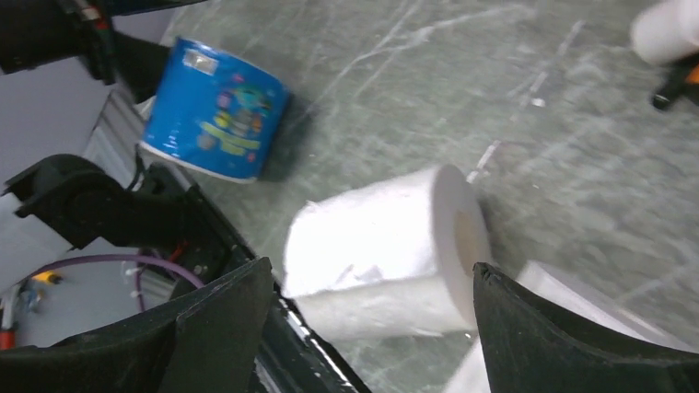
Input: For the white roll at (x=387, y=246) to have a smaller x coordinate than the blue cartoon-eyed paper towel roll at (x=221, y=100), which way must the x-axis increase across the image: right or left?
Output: left
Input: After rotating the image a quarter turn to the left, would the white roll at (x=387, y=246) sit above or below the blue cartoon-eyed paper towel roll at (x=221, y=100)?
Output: above
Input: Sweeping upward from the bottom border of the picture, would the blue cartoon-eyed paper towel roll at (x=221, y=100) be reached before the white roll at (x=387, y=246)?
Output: no
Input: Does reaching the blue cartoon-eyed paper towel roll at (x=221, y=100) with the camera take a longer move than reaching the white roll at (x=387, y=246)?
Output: yes
